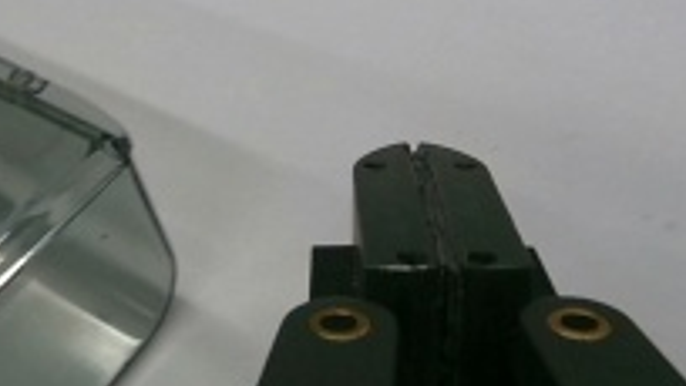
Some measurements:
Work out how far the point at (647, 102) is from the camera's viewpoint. That's 176mm.
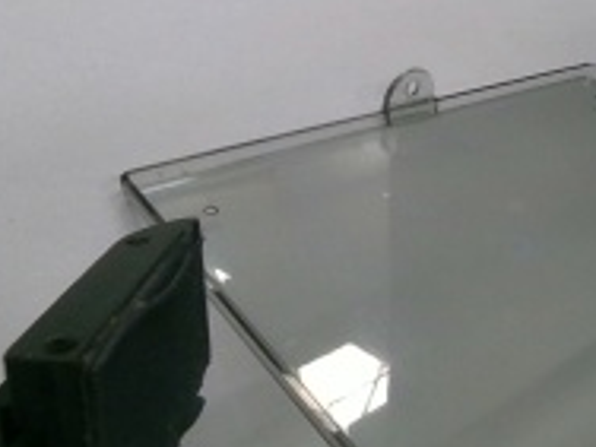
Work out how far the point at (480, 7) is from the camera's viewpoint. That's 263mm.
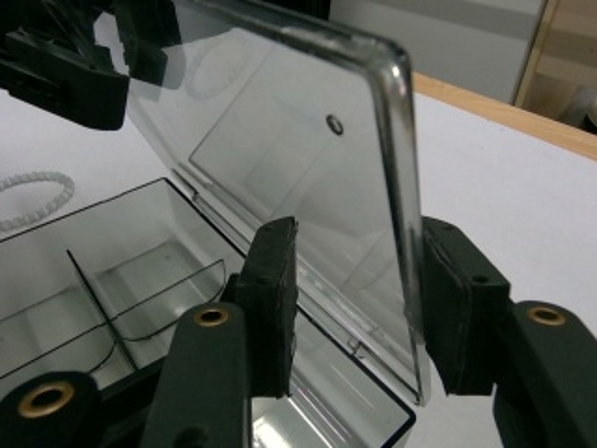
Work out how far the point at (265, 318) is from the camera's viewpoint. That's 73mm.
